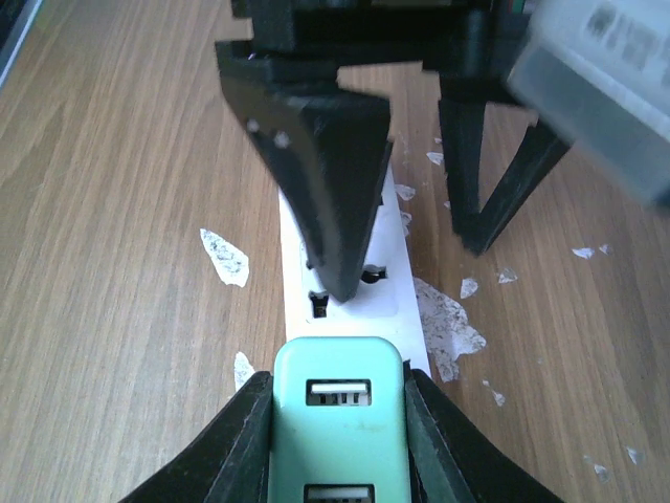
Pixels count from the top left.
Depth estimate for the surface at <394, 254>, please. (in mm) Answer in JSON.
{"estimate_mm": 158}
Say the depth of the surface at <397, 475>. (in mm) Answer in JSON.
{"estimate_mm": 73}
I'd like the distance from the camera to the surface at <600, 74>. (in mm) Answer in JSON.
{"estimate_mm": 62}
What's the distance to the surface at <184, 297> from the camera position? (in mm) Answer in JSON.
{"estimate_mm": 185}
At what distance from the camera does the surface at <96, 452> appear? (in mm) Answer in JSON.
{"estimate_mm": 159}
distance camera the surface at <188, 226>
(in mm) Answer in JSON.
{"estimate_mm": 200}
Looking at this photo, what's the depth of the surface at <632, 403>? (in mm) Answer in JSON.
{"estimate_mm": 160}
